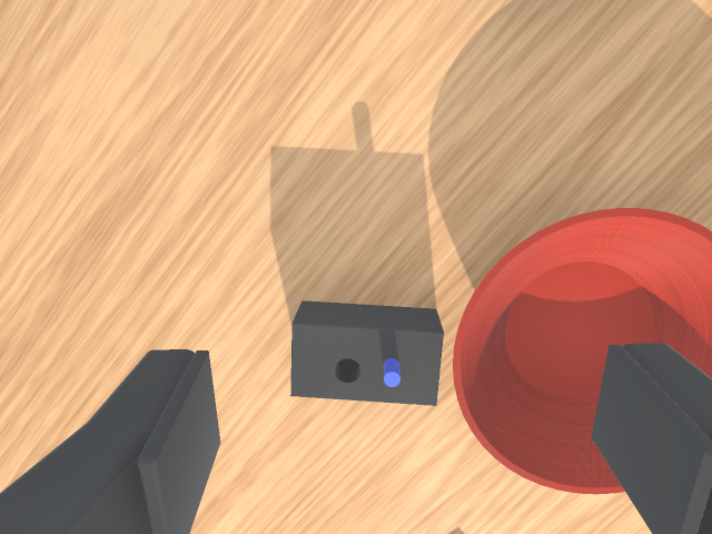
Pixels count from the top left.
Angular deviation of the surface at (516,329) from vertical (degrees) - 90°
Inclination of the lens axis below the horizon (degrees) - 75°
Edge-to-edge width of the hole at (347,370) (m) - 0.012 metres
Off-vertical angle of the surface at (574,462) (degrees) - 37°
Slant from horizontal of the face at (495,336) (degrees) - 50°
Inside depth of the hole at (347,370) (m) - 0.013 metres
